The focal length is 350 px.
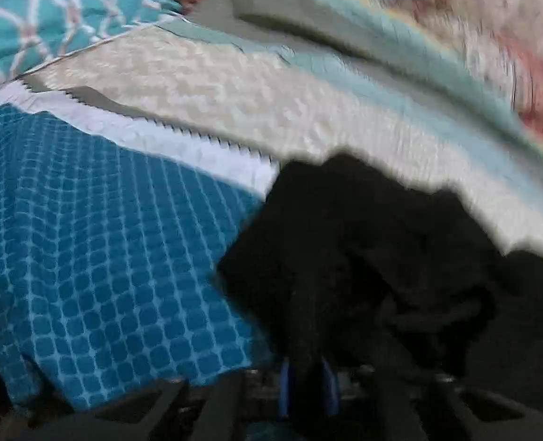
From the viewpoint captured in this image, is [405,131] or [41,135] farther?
[405,131]

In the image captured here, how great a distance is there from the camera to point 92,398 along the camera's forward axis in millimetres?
133

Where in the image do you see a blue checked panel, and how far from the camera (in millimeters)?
(87, 249), 184 millimeters

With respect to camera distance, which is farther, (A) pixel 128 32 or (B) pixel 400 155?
(A) pixel 128 32

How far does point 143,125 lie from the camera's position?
28.8cm

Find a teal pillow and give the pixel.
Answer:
(16, 28)

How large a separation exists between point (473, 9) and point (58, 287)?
1.427 m

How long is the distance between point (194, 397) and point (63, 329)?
109 millimetres

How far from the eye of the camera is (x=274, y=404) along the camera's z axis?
0.088 metres

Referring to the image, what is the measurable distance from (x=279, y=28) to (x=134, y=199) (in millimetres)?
531

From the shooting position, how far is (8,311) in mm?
142

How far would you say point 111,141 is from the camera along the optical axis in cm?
26.5

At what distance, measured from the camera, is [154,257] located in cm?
18.7

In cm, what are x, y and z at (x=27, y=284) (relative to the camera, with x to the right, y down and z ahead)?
(-13.4, 2.9, 15.5)

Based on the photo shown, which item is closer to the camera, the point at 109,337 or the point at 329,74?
the point at 109,337

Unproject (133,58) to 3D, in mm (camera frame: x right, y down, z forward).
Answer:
(-182, -216, 401)

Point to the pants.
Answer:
(393,249)

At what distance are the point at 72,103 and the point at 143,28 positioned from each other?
29.3 cm

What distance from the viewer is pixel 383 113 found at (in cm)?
45.1

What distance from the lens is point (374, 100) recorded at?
47.9 centimetres
